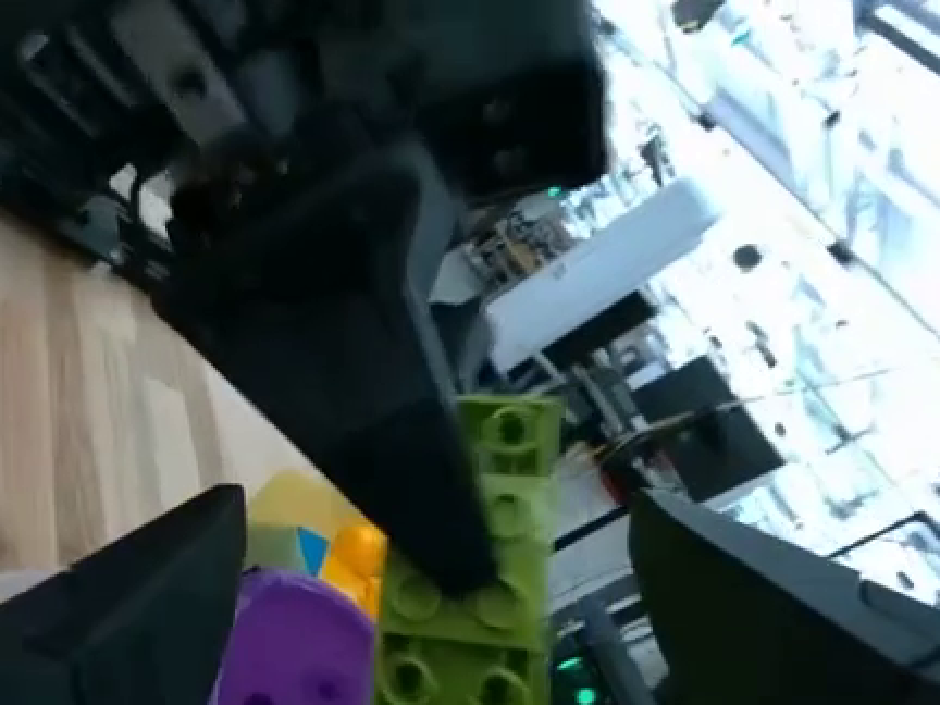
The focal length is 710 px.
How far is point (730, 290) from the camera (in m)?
4.765
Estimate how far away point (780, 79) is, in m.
4.404
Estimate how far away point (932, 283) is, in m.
4.024
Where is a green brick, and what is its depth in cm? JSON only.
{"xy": [449, 684], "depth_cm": 12.7}
